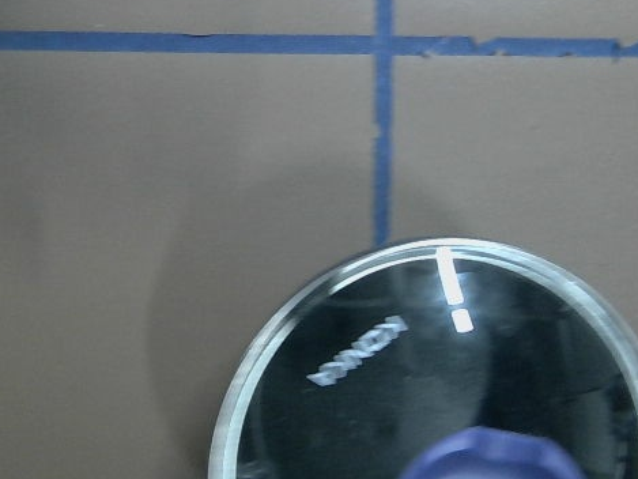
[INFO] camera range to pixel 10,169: 12.4 inches
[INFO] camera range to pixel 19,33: 12.4 inches
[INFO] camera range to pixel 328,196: 12.9 inches
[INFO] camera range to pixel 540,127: 13.1 inches
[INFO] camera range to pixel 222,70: 12.7 inches
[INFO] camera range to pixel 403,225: 13.0 inches
